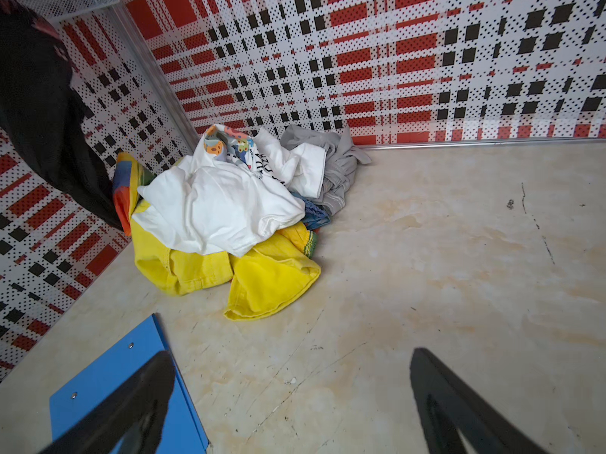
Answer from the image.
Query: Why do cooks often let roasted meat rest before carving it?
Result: So it keeps more of its juices
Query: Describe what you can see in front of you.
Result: A pile of crumpled clothes in white, yellow and grey lies toward the back left of a pale surface, with a flat blue item nearer to you. Behind them are white perforated panels with a red and black pattern, and a dark cloth hangs at the upper left. Two dark gripper fingers show at the bottom of the view.
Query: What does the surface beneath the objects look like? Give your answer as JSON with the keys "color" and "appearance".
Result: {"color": "beige", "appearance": "smooth and faintly mottled, with a few dark marks"}
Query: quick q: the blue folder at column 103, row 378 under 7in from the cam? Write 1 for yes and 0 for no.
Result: 0
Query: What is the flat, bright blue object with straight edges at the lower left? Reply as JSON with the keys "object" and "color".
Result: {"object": "flat board or folder", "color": "blue"}
